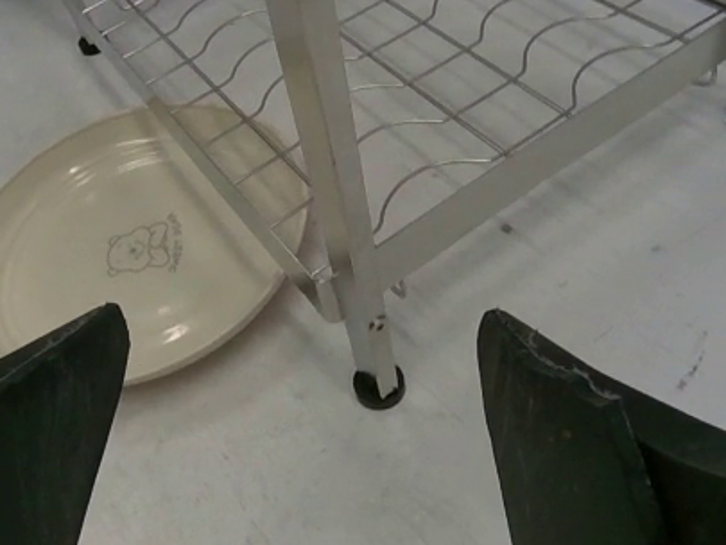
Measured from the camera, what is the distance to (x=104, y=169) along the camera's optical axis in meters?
0.432

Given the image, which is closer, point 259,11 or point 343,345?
point 343,345

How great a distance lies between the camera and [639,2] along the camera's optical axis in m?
0.470

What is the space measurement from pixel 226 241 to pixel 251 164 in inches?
2.39

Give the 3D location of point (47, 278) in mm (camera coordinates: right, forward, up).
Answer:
(-179, 388, -4)

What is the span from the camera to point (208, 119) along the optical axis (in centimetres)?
43.0

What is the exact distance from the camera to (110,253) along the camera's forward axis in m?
0.394

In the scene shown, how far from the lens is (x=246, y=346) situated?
35.1 centimetres

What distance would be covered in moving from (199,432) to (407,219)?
0.514ft

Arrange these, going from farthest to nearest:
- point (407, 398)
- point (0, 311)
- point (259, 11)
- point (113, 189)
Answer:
point (259, 11) > point (113, 189) > point (0, 311) > point (407, 398)

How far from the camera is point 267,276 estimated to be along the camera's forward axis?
37.0 centimetres

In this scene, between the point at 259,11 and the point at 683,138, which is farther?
the point at 259,11

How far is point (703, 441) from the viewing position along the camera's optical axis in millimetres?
83

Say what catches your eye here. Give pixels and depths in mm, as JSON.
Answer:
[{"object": "cream plate", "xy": [113, 264], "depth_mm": 390}]

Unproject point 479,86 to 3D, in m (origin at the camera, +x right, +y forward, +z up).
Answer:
(0.073, 0.444, 0.117)

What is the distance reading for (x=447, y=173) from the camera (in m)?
0.404

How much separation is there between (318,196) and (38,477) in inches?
5.62

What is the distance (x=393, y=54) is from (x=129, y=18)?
232 millimetres
